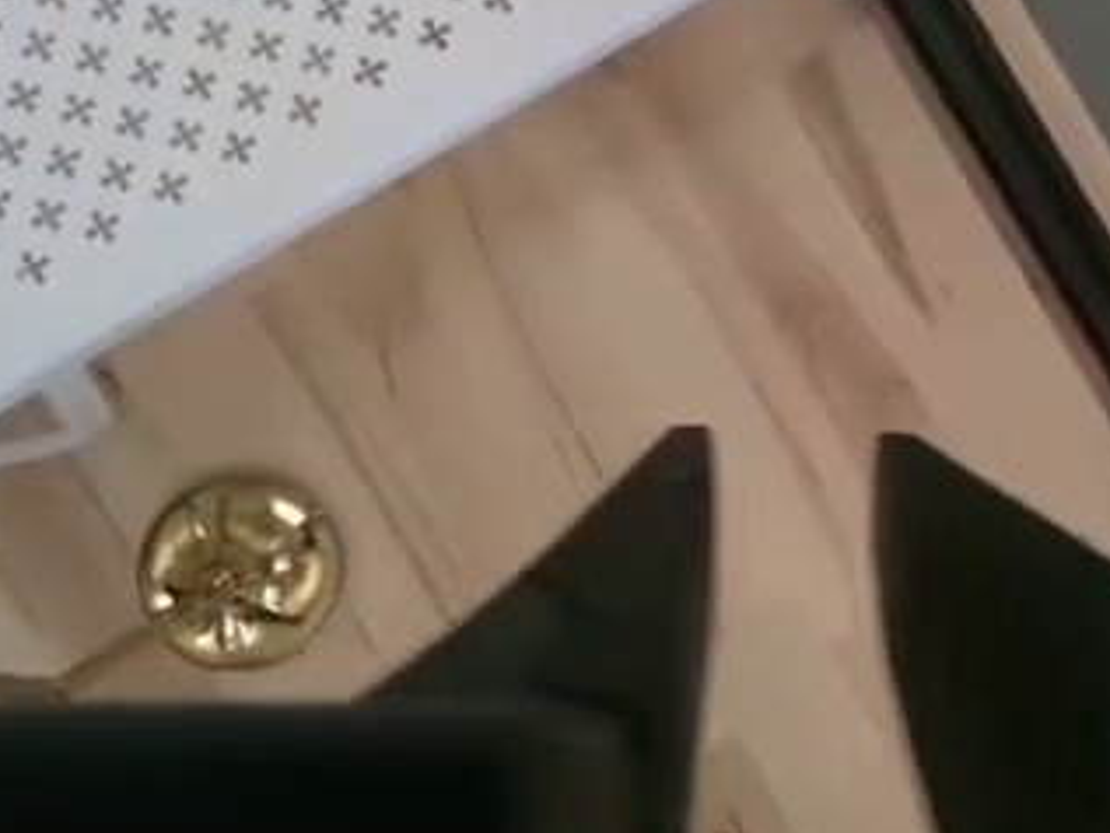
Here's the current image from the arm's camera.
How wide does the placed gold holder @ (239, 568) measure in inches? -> 2.6 inches
